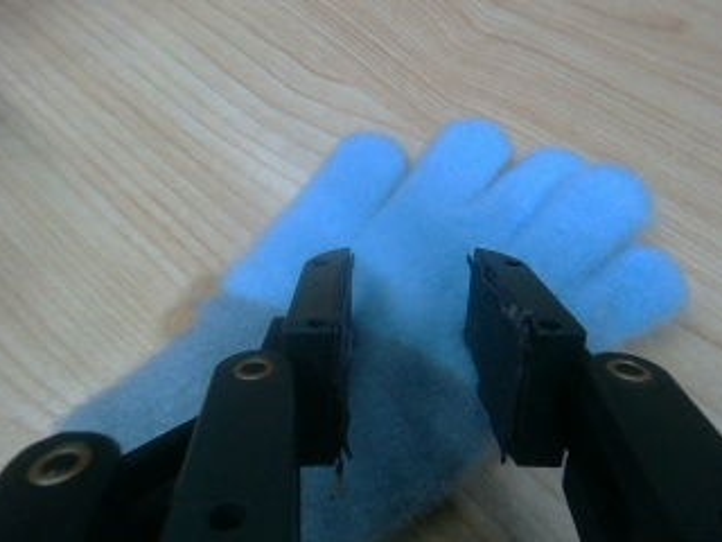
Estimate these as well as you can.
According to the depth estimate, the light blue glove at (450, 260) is 10.2 cm from the camera.
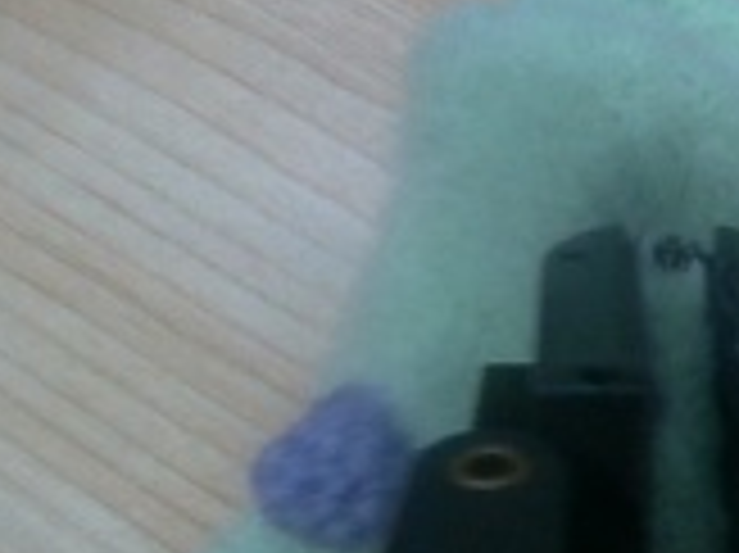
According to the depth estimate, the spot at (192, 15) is 18.1 cm from the camera.
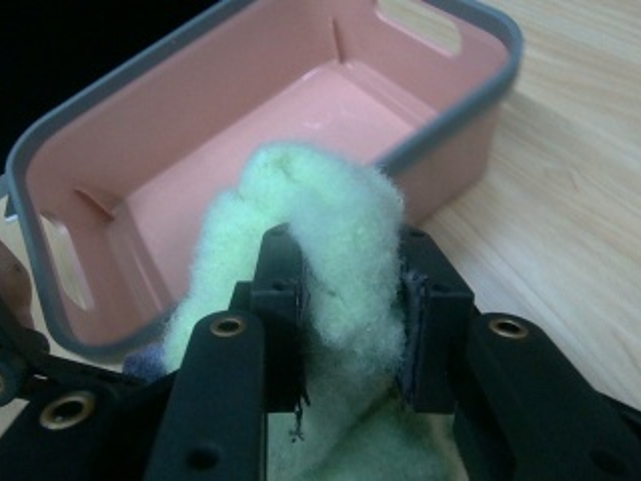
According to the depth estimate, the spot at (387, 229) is 8.6 cm from the camera.
